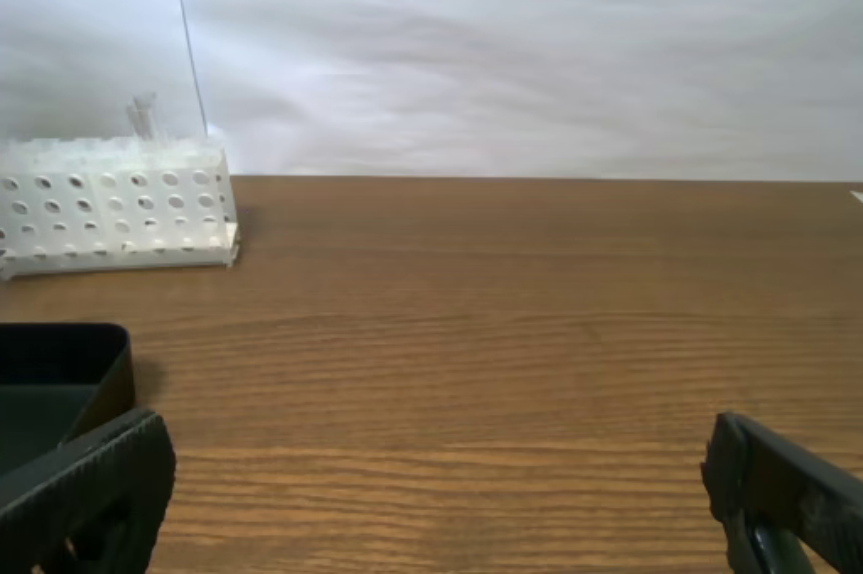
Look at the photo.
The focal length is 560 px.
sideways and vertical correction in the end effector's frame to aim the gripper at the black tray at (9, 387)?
26.3 cm to the left and 14.4 cm down
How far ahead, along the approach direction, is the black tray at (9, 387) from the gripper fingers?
around 18.3 cm
